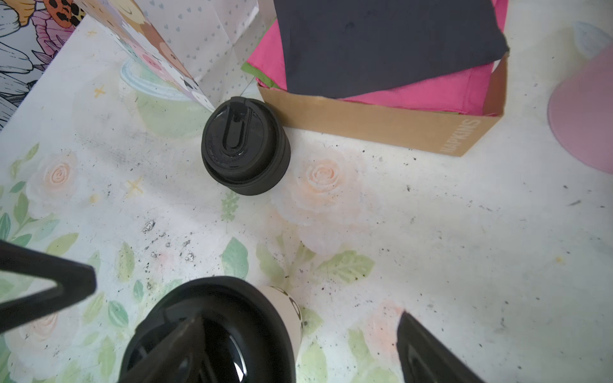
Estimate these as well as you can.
Suppose someone nudged the black lid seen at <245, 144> closer to the gripper. In the camera's view, would it shift right or left?
right
Would the NumPy slice img[:, img.shape[1] // 2:] include the part of the cardboard box seen at <439, 132>?
yes
